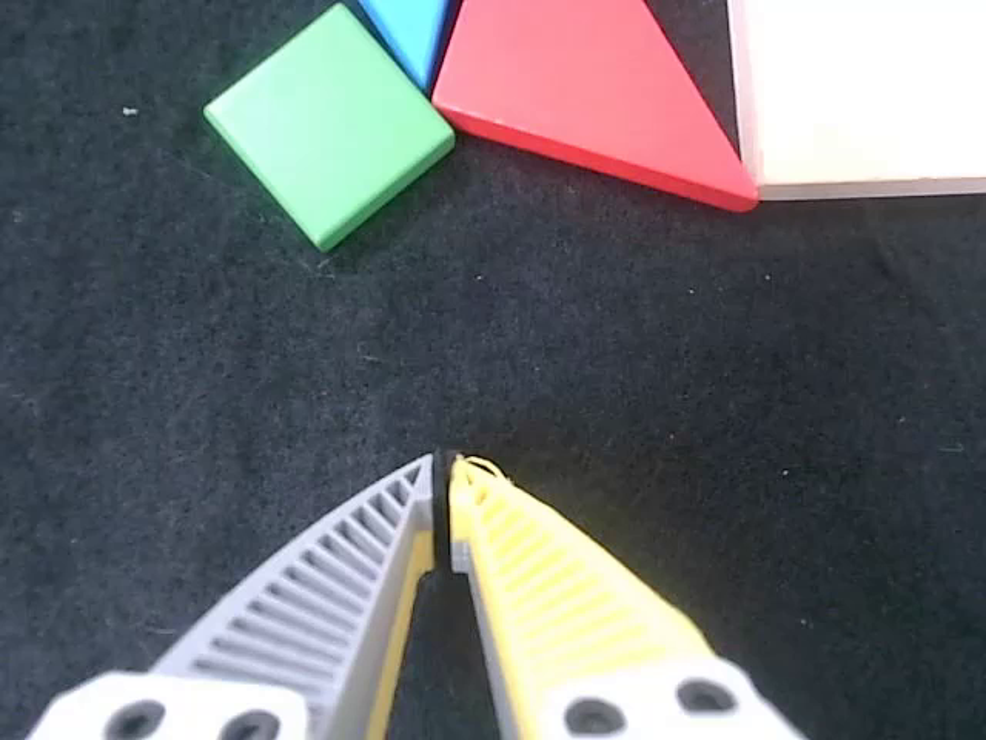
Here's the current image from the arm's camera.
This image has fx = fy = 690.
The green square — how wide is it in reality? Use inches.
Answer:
It's about 1.3 inches across.
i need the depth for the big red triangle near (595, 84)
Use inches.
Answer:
Around 5.3 inches.
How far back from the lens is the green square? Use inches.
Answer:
5.2 inches, roughly.
